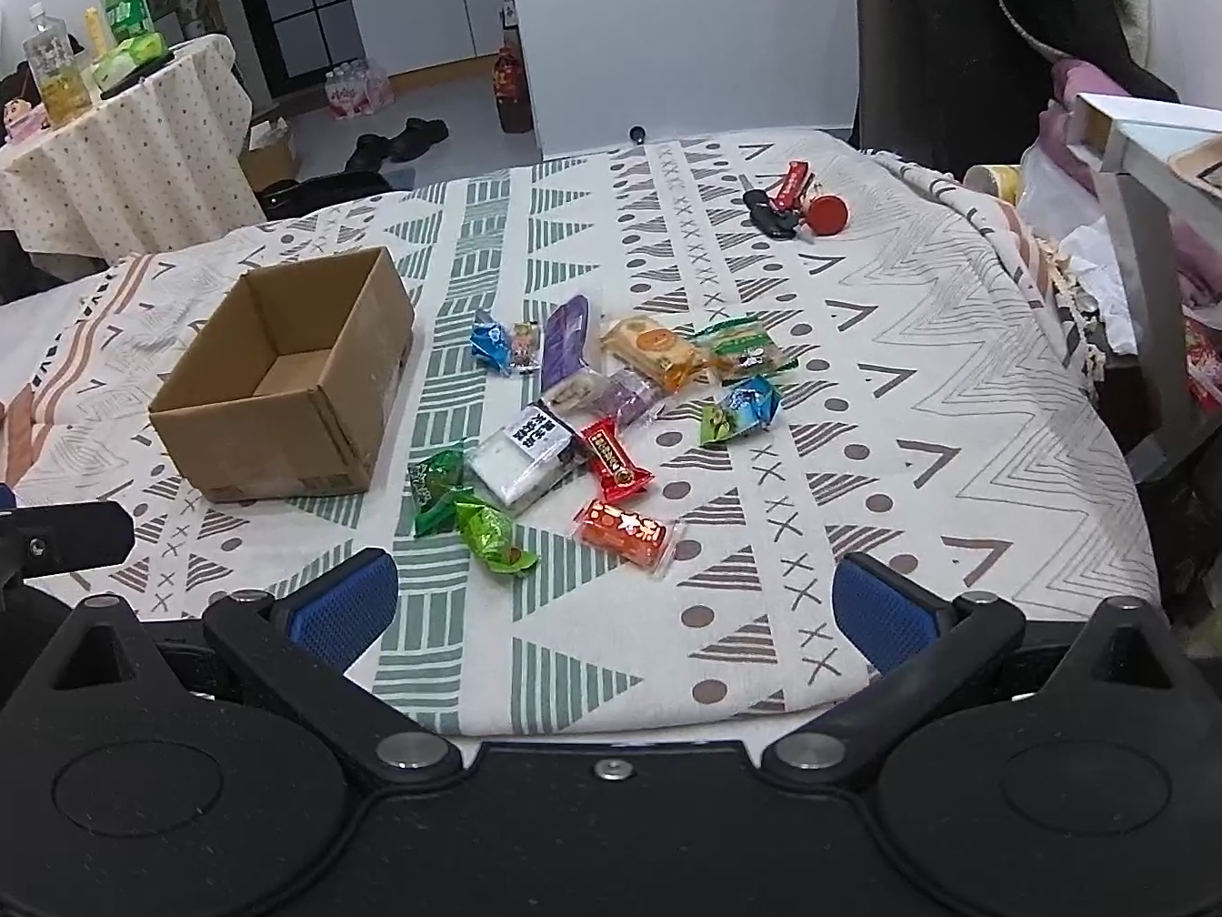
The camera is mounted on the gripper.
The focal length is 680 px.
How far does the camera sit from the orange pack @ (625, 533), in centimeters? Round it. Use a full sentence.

The distance from the camera to the orange pack @ (625, 533) is 41 cm.

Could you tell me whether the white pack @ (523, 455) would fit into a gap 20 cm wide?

yes

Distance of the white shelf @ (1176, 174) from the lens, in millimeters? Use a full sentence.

From the lens, the white shelf @ (1176, 174) is about 261 mm away.

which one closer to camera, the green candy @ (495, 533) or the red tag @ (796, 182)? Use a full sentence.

Checking the green candy @ (495, 533) against the red tag @ (796, 182), the one with less depth is the green candy.

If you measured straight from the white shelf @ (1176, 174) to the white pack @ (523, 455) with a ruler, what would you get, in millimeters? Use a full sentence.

Taking depth into account, the white shelf @ (1176, 174) and the white pack @ (523, 455) are 447 mm apart.

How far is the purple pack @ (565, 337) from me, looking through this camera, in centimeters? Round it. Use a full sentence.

Along the camera's viewing axis, the purple pack @ (565, 337) is 54 cm out.

